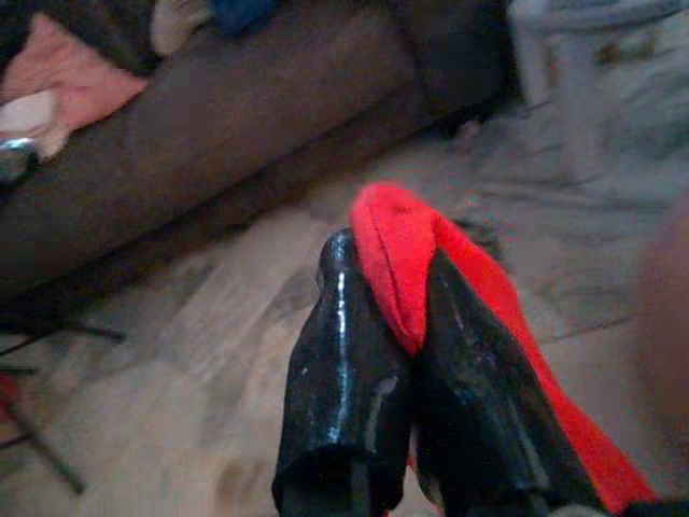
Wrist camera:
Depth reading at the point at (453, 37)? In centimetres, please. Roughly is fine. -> 89cm.
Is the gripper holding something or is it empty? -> Holding some bright red fabric
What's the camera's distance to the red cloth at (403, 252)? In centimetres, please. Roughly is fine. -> 7cm.
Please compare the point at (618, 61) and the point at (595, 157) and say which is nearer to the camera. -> The point at (595, 157).
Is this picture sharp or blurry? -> It is rather blurry, especially in the background.
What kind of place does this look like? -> Indoors, a room with a dark sofa
